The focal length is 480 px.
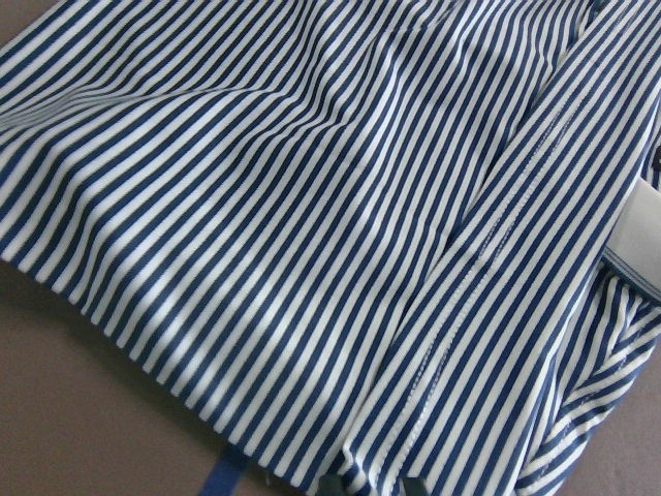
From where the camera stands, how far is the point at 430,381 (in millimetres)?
182

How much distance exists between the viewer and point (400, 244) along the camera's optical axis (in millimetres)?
207

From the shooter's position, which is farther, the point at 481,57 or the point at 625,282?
the point at 481,57

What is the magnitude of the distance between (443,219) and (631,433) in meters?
0.119

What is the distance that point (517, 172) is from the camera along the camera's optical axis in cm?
23.0

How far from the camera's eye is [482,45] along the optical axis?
259 mm

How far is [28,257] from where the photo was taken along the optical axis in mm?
172

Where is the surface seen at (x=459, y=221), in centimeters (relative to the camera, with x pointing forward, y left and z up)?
(22.2, -5.9, 1.2)

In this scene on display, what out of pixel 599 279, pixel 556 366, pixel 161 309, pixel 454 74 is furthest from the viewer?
pixel 454 74

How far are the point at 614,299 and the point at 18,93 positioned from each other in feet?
0.911

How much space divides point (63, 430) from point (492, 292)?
0.554 feet

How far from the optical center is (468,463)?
175 millimetres

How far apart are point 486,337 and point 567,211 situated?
0.078 metres

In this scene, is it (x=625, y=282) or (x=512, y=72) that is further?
(x=512, y=72)

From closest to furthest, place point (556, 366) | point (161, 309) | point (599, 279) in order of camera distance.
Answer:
point (161, 309) → point (556, 366) → point (599, 279)

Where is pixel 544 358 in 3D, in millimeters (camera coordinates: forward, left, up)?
(190, -85, -45)

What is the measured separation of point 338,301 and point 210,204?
2.57 inches

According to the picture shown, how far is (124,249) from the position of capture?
171 millimetres

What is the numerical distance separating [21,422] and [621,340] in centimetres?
23.9

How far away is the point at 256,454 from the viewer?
168 mm

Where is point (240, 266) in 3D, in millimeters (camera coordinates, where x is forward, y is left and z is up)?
(187, 36, -8)

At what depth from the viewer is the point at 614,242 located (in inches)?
8.75

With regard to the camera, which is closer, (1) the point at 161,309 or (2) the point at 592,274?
(1) the point at 161,309
